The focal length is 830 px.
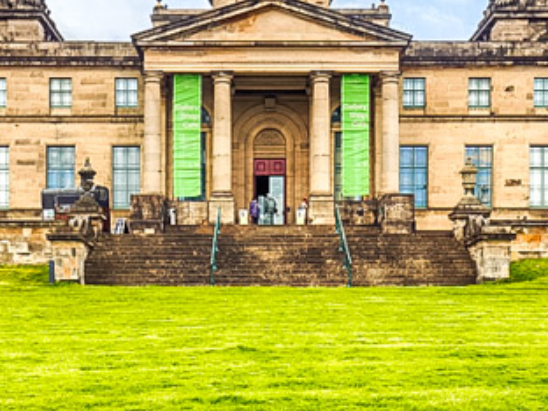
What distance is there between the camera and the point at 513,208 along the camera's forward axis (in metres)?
39.3

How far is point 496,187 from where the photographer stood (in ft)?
129

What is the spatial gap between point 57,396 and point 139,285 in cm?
1548

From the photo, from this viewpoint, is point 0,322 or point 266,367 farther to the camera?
point 0,322

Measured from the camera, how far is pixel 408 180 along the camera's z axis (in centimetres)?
3959

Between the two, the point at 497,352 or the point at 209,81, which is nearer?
the point at 497,352

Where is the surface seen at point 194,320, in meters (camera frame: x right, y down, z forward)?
(-1.50, 2.14, 15.73)

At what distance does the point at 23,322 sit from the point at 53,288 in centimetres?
707

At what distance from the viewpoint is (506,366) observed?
10.9 m

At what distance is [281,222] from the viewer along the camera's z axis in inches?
1590

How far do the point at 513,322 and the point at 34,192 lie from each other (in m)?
28.5

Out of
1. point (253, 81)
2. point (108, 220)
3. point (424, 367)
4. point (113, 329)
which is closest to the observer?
point (424, 367)

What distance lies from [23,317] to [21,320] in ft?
1.98

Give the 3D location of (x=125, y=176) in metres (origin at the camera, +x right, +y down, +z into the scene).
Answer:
(-7.03, -1.40, 39.31)

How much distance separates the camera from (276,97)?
4034cm

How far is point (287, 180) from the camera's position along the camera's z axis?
40.7 meters

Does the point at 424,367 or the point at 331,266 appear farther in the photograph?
the point at 331,266

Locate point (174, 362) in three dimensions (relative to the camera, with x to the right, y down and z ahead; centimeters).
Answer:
(-133, 209, 1124)

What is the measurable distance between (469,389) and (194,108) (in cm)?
2775

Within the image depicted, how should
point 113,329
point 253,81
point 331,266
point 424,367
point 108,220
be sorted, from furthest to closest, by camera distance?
point 253,81, point 108,220, point 331,266, point 113,329, point 424,367

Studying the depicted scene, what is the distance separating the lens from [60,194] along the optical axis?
36.5 m

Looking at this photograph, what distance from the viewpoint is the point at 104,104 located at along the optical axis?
39118 mm

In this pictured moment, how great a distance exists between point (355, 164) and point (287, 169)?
539 cm
